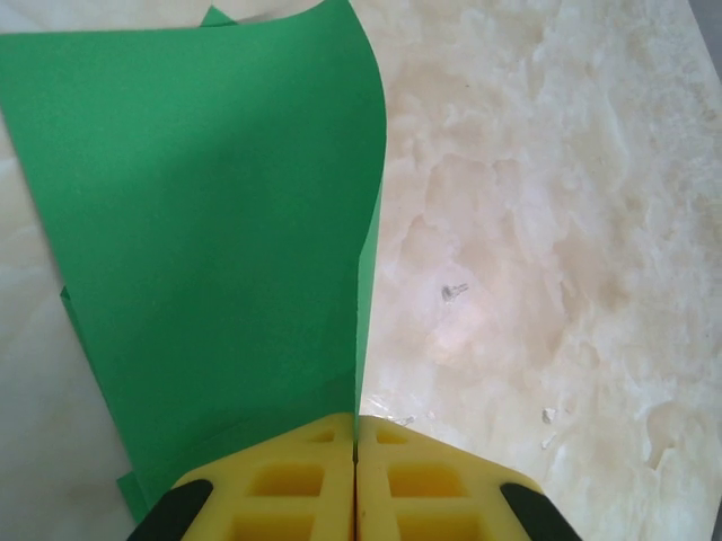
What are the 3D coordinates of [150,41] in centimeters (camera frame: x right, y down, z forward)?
(-5.4, -6.2, 11.7)

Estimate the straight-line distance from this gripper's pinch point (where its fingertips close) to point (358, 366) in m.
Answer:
0.042

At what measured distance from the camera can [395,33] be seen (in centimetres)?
17.2

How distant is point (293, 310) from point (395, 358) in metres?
0.039

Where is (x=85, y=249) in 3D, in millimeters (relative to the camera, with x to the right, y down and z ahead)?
(-62, -6, 101)

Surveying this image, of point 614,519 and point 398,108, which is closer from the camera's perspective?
point 398,108

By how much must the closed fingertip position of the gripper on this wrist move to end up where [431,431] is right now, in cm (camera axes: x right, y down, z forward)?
(2.5, 1.8, 5.5)

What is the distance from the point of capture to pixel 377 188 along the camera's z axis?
152 millimetres

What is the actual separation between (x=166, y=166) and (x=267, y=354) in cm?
5.7

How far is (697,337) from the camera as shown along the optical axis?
0.283 m

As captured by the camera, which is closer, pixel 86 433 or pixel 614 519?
pixel 86 433

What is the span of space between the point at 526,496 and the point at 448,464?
0.043 ft

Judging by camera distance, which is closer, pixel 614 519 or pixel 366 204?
pixel 366 204

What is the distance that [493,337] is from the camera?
173 millimetres

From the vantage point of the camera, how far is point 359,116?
15.2 centimetres

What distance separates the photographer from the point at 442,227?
0.550 ft

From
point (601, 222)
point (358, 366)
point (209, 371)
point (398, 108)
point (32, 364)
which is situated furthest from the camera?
point (601, 222)

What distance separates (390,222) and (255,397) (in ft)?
0.240

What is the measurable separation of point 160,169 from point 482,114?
5.52 inches

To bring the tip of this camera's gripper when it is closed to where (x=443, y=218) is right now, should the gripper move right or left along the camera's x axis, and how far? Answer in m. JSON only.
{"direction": "right", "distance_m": 0.033}

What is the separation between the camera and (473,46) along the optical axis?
199mm

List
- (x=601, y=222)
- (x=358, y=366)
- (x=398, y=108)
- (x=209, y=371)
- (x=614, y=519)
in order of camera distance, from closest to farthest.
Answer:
(x=209, y=371), (x=358, y=366), (x=398, y=108), (x=614, y=519), (x=601, y=222)

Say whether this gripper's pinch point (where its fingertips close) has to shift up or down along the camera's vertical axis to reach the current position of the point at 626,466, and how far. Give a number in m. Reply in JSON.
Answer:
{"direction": "down", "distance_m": 0.058}

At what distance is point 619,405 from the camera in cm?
21.7

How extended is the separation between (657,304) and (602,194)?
76 millimetres

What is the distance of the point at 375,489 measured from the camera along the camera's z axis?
0.206 ft

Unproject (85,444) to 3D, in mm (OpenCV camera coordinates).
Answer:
(-58, 37, 96)
